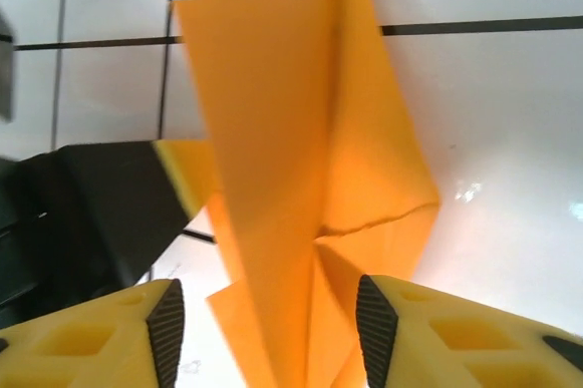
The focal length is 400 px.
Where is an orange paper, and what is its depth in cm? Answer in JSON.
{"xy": [325, 202], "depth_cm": 16.5}
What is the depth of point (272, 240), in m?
0.147
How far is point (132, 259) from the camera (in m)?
0.149
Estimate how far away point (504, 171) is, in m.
0.133
